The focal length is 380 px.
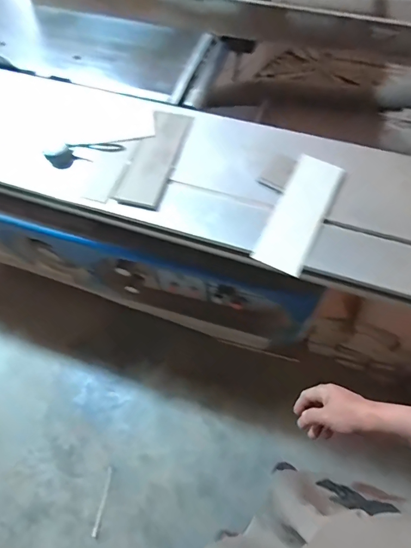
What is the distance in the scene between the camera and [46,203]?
0.912 metres

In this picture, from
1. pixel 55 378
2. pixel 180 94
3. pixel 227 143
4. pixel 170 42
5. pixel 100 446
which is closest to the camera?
pixel 227 143

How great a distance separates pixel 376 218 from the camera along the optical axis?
791 millimetres

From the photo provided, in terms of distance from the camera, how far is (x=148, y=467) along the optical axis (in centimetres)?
136.6

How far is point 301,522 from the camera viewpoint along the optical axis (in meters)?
0.513

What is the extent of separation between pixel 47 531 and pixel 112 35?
1.652 meters

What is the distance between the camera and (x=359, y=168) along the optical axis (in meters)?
0.843

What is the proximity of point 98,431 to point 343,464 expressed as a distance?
909mm

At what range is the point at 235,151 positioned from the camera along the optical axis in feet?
2.930

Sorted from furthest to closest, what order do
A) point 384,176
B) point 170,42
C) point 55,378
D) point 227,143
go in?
1. point 55,378
2. point 170,42
3. point 227,143
4. point 384,176

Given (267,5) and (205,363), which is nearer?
(267,5)

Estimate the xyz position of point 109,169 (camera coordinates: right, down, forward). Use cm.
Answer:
(-22.8, -24.8, 88.6)

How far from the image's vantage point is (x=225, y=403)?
5.121 ft

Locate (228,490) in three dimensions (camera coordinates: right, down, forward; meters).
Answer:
(0.081, 0.770, 1.331)

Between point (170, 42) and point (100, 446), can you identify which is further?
point (100, 446)

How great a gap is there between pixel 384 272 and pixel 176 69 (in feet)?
2.574

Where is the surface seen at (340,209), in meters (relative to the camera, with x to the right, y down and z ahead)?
(0.288, -0.136, 0.805)

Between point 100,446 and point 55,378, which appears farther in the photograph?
point 55,378

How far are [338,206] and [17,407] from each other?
4.673ft

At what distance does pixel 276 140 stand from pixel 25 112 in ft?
2.251

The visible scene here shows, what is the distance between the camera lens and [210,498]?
1.332m

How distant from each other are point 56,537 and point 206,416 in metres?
0.646

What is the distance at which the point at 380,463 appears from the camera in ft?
4.280
